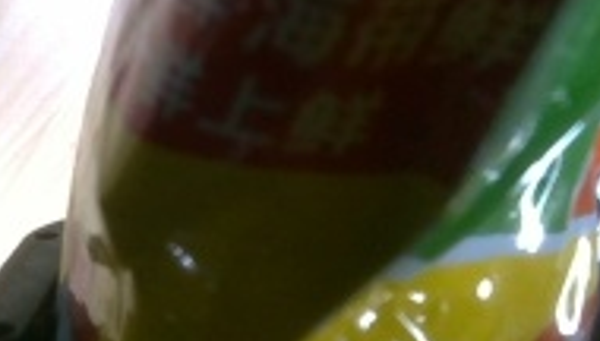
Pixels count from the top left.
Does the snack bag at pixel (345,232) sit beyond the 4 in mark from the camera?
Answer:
no
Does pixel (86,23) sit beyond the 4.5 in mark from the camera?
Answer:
yes
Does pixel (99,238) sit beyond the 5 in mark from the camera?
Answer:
no
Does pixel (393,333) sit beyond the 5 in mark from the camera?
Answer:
no
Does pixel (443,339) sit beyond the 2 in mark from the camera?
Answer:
yes
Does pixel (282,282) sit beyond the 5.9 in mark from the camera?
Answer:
no
